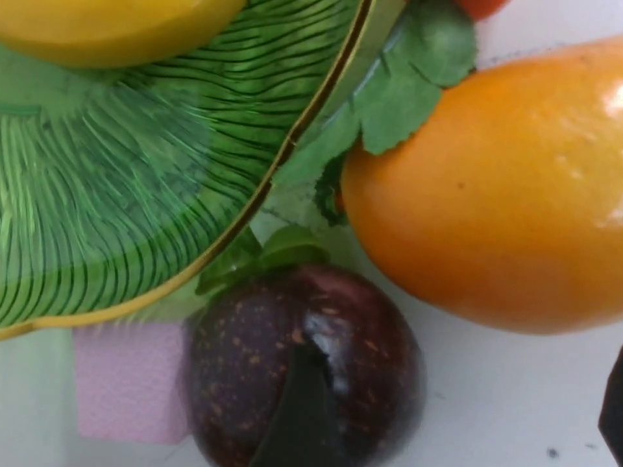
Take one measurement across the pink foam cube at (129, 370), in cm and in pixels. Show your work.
Actual size ≈ 3.5 cm
Edge pixels: (129, 323), (131, 441)
Apparent size = √((131 - 129)² + (441 - 323)²) = 118 px
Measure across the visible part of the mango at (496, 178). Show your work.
Actual size ≈ 5.8 cm
Edge pixels: (496, 67), (496, 327)
Apparent size = 327 - 67 = 260 px
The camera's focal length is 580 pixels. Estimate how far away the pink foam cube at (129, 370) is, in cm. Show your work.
Depth = focal length × actual size / apparent size = 580 × 3.5 / 118 = 17.2 cm
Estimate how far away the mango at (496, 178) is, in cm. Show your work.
Depth = focal length × actual size / apparent size = 580 × 5.8 / 260 = 12.9 cm
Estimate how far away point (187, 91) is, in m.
0.186
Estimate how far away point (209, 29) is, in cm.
17.4
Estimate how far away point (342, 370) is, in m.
0.124
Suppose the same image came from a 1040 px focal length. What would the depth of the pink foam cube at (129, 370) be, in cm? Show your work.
Depth = focal length × actual size / apparent size = 1040 × 3.5 / 118 = 30.8 cm
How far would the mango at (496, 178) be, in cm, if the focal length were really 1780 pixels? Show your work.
Depth = focal length × actual size / apparent size = 1780 × 5.8 / 260 = 39.7 cm
